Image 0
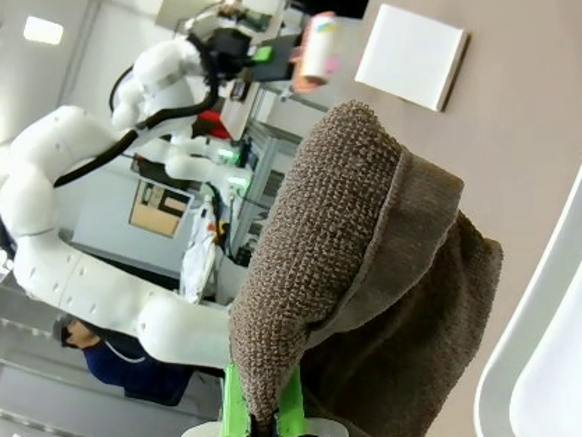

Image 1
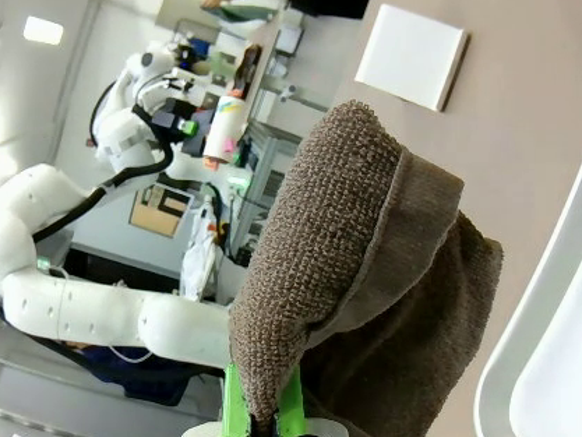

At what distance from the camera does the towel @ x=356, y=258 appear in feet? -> about 0.4 ft
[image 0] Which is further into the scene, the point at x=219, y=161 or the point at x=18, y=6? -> the point at x=18, y=6
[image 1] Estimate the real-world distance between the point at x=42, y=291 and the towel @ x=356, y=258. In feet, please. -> about 2.8 ft
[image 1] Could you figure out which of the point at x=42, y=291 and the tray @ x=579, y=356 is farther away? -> the point at x=42, y=291
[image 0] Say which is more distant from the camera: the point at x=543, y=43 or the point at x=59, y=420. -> the point at x=59, y=420
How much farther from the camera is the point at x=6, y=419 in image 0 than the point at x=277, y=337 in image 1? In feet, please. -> 9.5 ft
